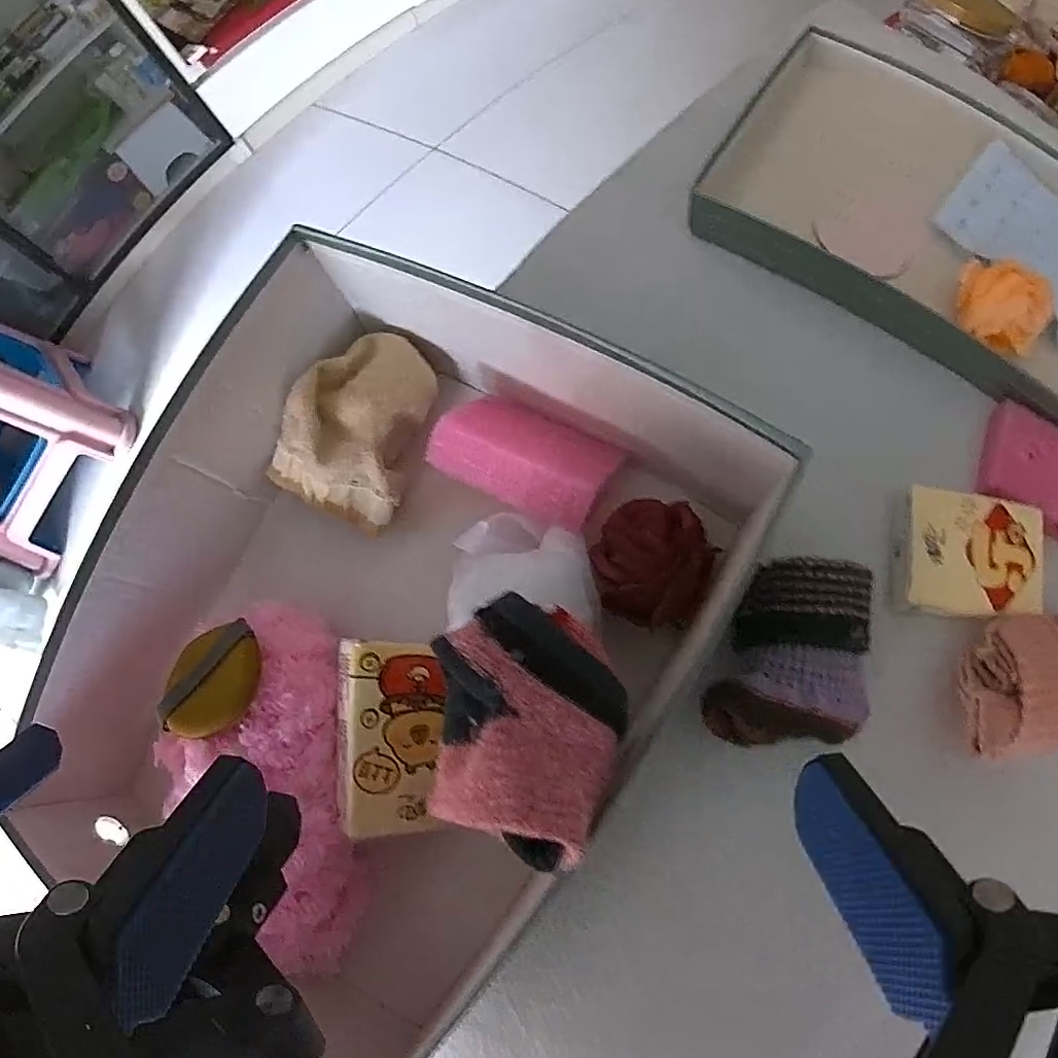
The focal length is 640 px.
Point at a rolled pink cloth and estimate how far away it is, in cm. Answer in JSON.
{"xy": [1029, 693], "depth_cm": 17.9}
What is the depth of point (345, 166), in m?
1.01
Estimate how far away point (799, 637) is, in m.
0.20
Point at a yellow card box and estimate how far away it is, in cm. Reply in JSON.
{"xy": [973, 554], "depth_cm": 21.6}
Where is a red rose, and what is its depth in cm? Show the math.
Position in the image: (654, 559)
Edges: (625, 621), (680, 500)
Size in pixels = √((680 - 625)² + (621 - 500)²) = 133 px
Actual size ≈ 4.9 cm
Depth = focal length · actual size / size in pixels = 640 · 4.9 / 133 = 23.6 cm
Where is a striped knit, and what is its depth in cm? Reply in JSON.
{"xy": [803, 662], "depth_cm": 20.2}
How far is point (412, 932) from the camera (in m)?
0.25
